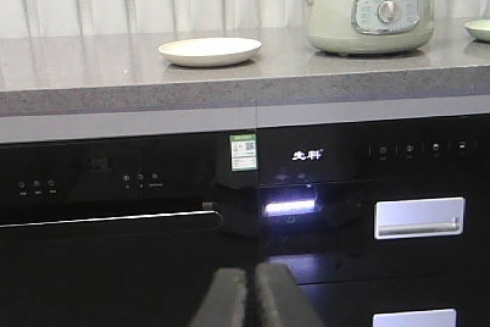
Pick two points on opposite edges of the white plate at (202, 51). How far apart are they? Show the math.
Real span ≈ 17.4 cm
Endpoints: (162, 54), (259, 49)
Span in pixels = √((259 − 162)² + (54 − 49)²) = 97 px
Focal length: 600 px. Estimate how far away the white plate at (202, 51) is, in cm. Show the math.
Depth = focal length × real span / span in pixels = 600 × 17.4 / 97 = 107.6 cm
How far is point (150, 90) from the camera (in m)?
0.989
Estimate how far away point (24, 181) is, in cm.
102.6
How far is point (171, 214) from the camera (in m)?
1.046
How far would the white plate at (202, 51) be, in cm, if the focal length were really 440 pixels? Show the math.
Depth = focal length × real span / span in pixels = 440 × 17.4 / 97 = 78.9 cm
